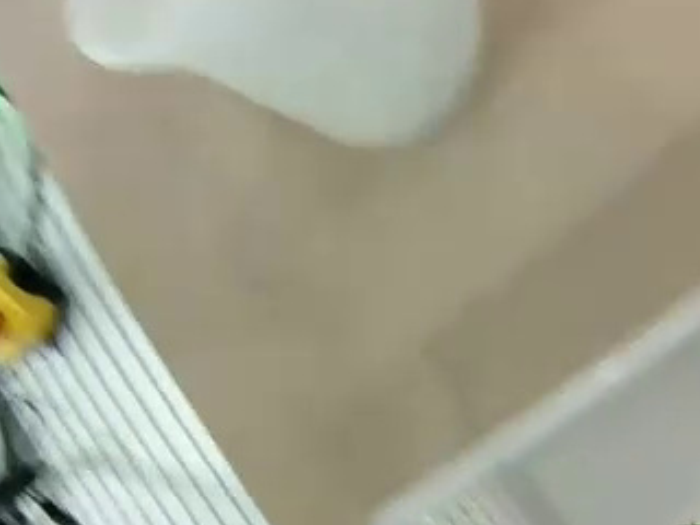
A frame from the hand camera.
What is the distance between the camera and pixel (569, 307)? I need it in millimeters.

About 340 millimeters.

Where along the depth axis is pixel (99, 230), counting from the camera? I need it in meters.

About 0.49 meters.

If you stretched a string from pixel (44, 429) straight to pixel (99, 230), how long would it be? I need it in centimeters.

About 39 centimeters.

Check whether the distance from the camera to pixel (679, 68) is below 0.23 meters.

No.

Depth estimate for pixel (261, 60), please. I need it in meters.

About 0.27 meters.

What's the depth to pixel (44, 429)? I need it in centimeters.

About 78 centimeters.

